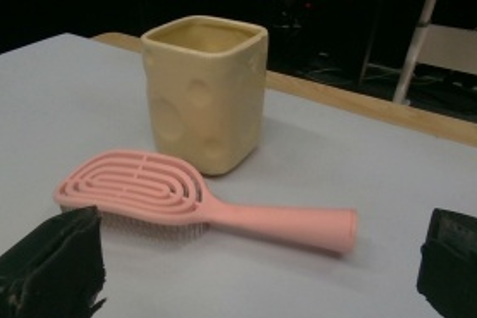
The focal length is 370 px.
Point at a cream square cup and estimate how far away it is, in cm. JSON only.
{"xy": [196, 100], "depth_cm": 28.1}
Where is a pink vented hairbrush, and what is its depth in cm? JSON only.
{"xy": [141, 184], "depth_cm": 27.8}
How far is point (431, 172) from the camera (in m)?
0.340
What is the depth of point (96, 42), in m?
0.602
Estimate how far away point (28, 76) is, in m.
0.502
